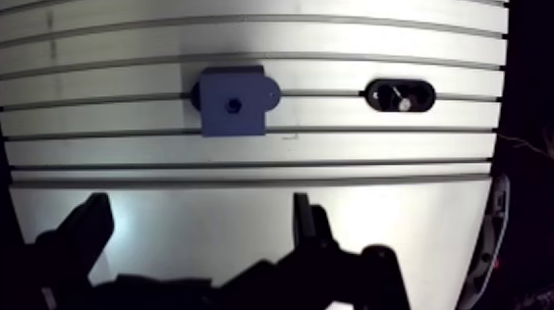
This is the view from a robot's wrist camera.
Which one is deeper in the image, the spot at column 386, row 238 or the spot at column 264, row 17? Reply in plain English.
My answer is the spot at column 386, row 238.
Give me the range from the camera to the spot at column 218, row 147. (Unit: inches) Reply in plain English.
Somewhere near 20.3 inches.
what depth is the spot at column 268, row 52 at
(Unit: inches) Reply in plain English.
18.8 inches, roughly.
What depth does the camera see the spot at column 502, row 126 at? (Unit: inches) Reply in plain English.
Around 61.0 inches.
